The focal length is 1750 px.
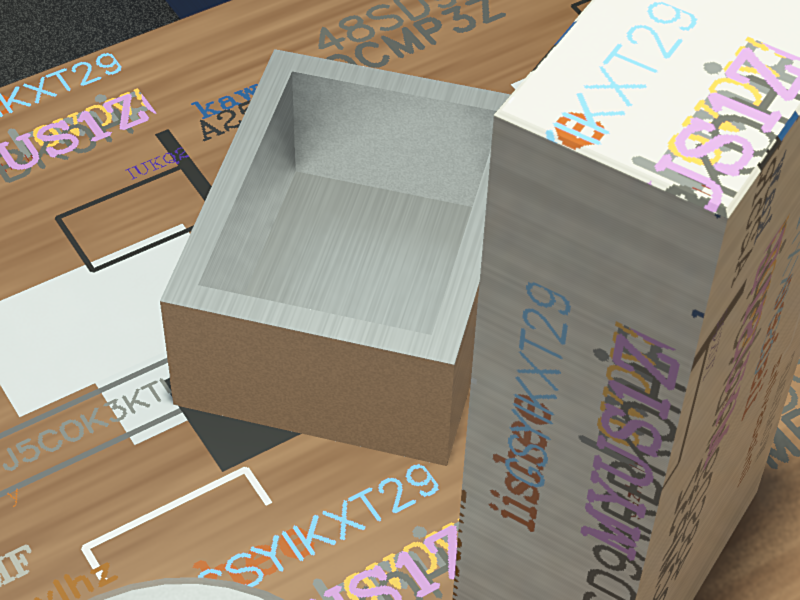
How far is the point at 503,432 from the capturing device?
0.31 metres

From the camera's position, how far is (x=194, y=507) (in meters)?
0.42

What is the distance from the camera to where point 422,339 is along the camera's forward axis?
1.321 feet

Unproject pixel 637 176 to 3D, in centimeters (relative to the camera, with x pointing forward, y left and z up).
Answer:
(25.0, -3.4, 1.8)

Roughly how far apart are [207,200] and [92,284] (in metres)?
0.05

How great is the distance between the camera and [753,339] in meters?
0.32

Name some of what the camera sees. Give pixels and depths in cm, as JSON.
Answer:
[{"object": "tray", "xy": [342, 239], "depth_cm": 47.3}]

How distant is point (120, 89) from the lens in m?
0.51

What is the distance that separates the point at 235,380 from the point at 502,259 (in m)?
0.16

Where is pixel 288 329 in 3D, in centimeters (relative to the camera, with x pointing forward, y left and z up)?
(40.4, 2.6, -0.7)

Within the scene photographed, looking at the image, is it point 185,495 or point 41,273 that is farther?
point 41,273

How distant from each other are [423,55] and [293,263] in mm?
93

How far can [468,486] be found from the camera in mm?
332

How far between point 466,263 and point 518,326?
0.13 m

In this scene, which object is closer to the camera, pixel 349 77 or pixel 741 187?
pixel 741 187

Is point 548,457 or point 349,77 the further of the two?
point 349,77

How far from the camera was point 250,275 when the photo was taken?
46.2cm

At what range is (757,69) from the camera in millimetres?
265
